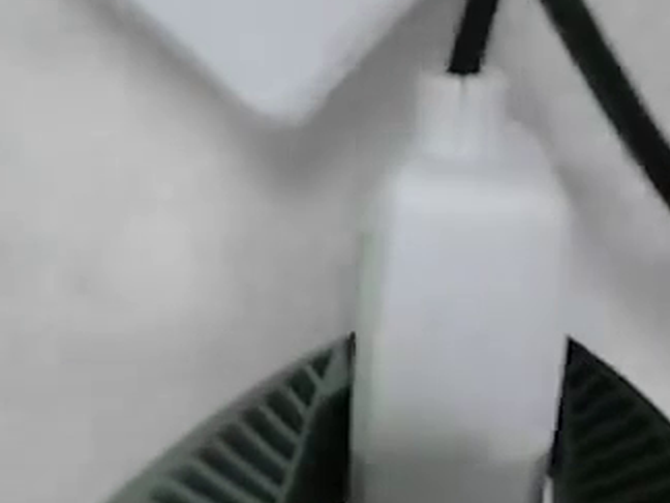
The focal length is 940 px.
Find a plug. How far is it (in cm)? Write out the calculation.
Pixel: (458, 303)
Endpoints: (357, 333), (565, 347)
Span in pixels = √((565 - 357)² + (347 - 333)²) = 208 px
Real span ≈ 2.1 cm
Distance = focal length · real span / span in pixels = 940 · 2.1 / 208 = 9.5 cm
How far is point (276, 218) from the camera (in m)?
0.105
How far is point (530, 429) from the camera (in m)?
0.096
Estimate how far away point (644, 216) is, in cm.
10.6
